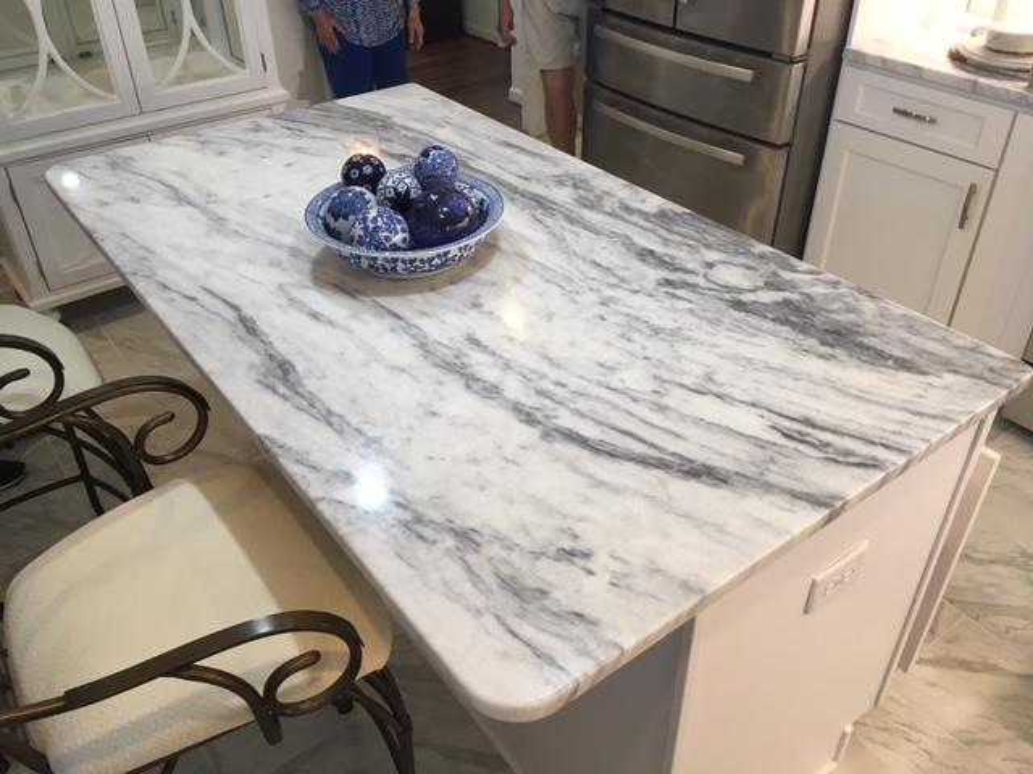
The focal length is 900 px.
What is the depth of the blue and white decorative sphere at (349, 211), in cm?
133.5
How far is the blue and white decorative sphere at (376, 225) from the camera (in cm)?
128.7
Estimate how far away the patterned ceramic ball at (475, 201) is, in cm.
139.1
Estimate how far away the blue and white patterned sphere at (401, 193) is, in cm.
136.0
